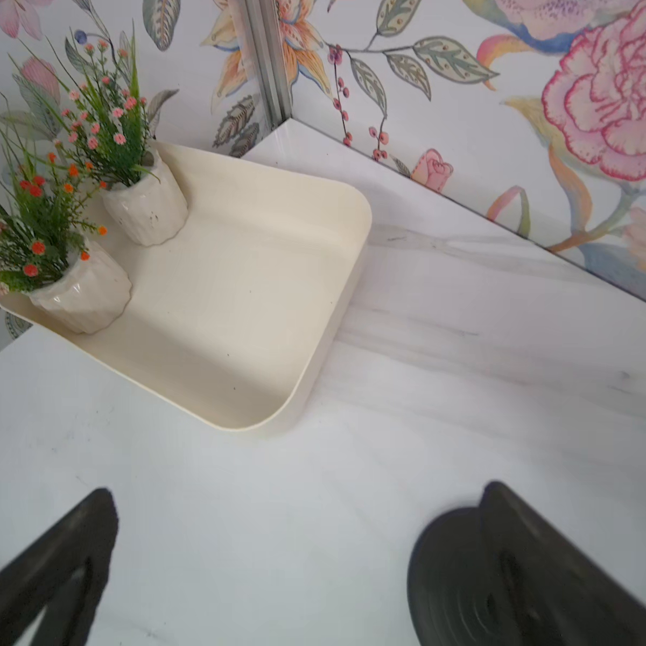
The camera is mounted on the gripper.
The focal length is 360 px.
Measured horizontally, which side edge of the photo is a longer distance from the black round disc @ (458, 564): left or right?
left
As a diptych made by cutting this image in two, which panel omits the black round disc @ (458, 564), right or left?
left
